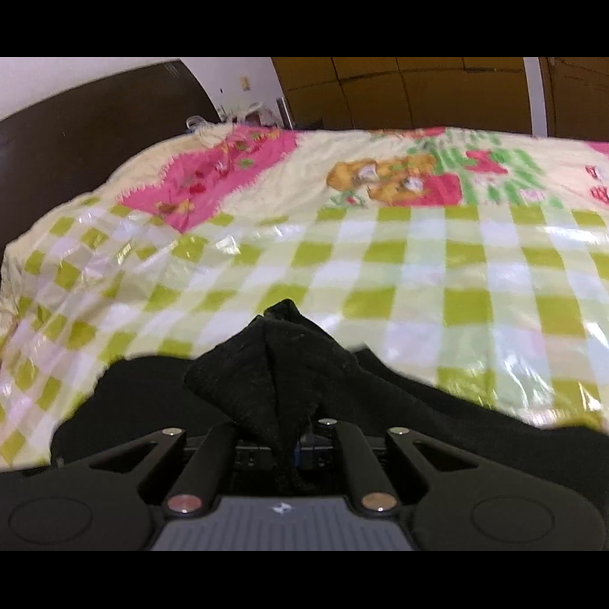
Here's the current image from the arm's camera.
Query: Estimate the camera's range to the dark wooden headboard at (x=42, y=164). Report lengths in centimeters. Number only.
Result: 70.5
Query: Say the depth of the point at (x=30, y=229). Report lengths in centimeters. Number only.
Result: 67.6
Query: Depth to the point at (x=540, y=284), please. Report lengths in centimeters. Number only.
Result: 31.5
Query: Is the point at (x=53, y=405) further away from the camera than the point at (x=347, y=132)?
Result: no
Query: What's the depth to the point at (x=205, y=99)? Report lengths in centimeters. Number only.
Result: 128.9
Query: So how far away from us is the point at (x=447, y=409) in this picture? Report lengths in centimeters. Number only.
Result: 19.9
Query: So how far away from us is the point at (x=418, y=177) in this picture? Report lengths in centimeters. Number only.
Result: 63.4
